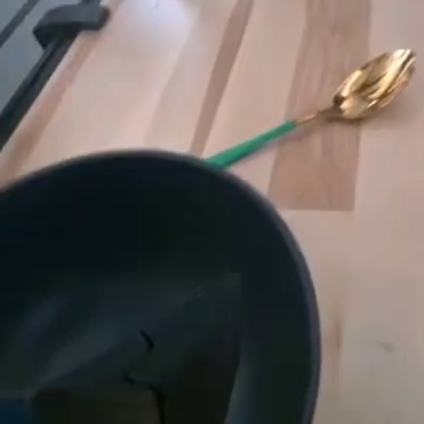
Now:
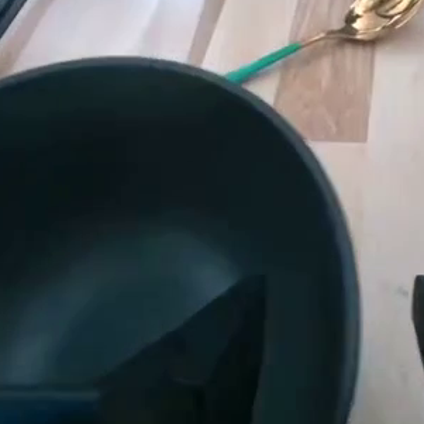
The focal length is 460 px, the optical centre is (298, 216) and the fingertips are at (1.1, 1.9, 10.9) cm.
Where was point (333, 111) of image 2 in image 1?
[323, 183]
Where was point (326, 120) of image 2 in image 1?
[317, 191]
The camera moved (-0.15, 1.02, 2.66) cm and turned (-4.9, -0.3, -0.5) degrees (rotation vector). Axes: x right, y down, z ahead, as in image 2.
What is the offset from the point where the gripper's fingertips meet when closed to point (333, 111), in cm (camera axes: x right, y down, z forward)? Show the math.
In image 1: (323, 183)
Lens distortion: small
Without the rotation = (323, 183) rotated by (4.9, 0.3, 0.5) degrees = (326, 143)
Shift in y = 143 - 111 = 32 px
Pixels from centre = 143 - 216 = -73 px
Depth = (focal length * move down - pixels from centre * move ahead) / shift = (460 * 1.02 - (-73) * 2.66) / 32 = (469.2 - (-194.18)) / 32 = 663.38 / 32 = 20.7 cm
Right of the camera = (x - centre x) * depth / focal length = (333 - 298) * 20.7 / 460 = 1.6 cm
Down from the camera = (y - centre y) * depth / focal length = (111 - 216) * 20.7 / 460 = -4.7 cm
From the fingertips = (right, down, depth) - fingertips = (1.6, -4.7, 20.7) - (1.1, 1.9, 10.9) = (0.5, -6.6, 9.8) cm
Between the fingers? no
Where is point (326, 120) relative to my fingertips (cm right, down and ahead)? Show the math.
In image 1: (317, 191)
Lens distortion: small
Without the rotation = (317, 191) rotated by (4.9, 0.3, 0.5) degrees = (320, 151)
Shift in y = 151 - 120 = 31 px
Pixels from centre = 151 - 216 = -65 px
Depth = (focal length * move down - pixels from centre * move ahead) / shift = (460 * 1.02 - (-65) * 2.66) / 31 = (469.2 - (-172.9)) / 31 = 642.1 / 31 = 20.7 cm
Right of the camera = (x - centre x) * depth / focal length = (326 - 298) * 20.7 / 460 = 1.3 cm
Down from the camera = (y - centre y) * depth / focal length = (120 - 216) * 20.7 / 460 = -4.3 cm
From the fingertips = (right, down, depth) - fingertips = (1.3, -4.3, 20.7) - (1.1, 1.9, 10.9) = (0.2, -6.2, 9.8) cm
Between the fingers? no
